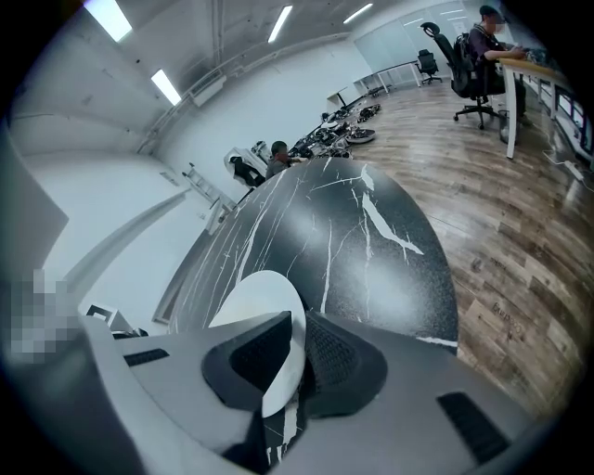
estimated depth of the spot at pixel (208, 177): 3.22 metres.
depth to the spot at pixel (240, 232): 0.33 metres.
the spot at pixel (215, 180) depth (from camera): 3.33 metres.
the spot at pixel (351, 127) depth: 2.07 metres.
